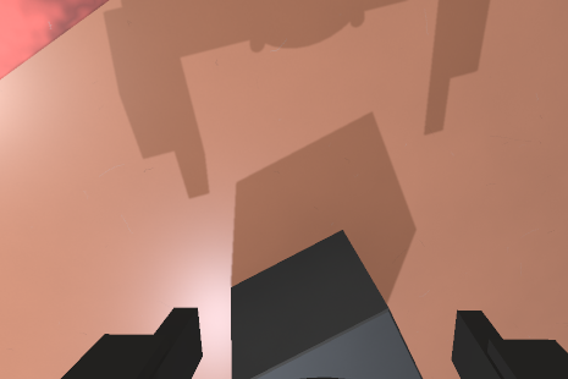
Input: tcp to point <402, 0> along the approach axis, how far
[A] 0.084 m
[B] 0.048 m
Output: B
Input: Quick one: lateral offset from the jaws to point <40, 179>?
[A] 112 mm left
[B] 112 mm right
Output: A
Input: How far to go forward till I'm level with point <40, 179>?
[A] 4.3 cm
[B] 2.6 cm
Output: B
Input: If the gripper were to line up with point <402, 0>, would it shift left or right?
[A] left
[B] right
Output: B
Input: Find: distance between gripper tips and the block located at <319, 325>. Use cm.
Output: 0.5 cm.
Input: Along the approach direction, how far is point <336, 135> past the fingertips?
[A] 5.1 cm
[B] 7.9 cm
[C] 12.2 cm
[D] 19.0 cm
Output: A
